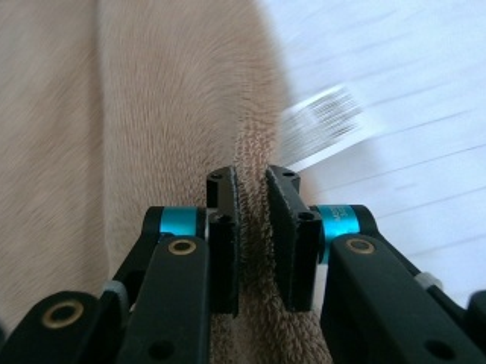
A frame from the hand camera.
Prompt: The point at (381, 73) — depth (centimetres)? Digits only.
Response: 18.9

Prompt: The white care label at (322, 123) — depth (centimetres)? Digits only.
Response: 17.8

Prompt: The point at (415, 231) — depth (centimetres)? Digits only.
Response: 15.0

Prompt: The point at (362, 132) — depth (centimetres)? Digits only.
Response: 17.3

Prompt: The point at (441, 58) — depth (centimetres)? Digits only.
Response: 18.9

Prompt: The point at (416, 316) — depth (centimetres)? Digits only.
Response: 5.3

